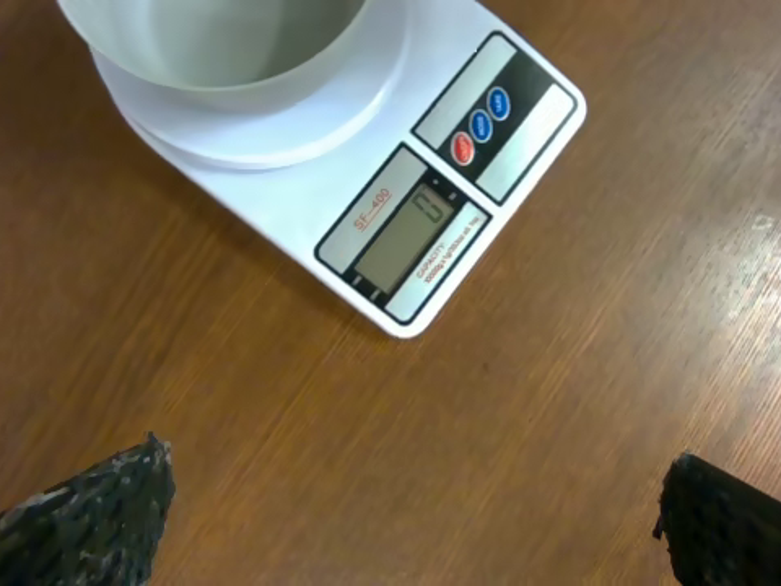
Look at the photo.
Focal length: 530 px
What distance lies between the scale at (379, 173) and the tips of the gripper?
A) 18 cm
B) 10 cm
C) 31 cm
D) 6 cm
Answer: A
